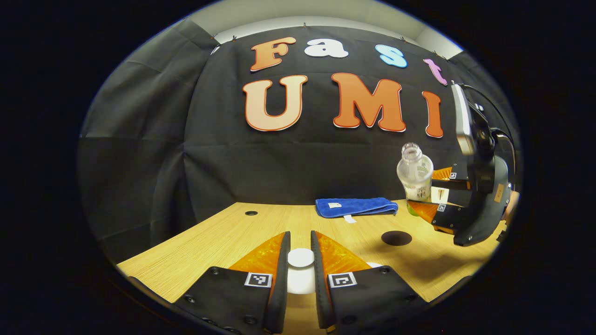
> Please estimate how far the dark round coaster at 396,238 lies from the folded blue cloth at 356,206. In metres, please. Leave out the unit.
0.257
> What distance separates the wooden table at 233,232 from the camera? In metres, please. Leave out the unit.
0.405
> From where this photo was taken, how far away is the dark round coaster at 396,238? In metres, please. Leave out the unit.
0.325
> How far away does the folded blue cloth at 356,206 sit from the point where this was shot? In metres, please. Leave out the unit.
0.571
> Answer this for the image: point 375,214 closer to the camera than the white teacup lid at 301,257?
no
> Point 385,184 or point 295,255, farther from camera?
point 385,184
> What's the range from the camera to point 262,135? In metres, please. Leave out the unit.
0.632
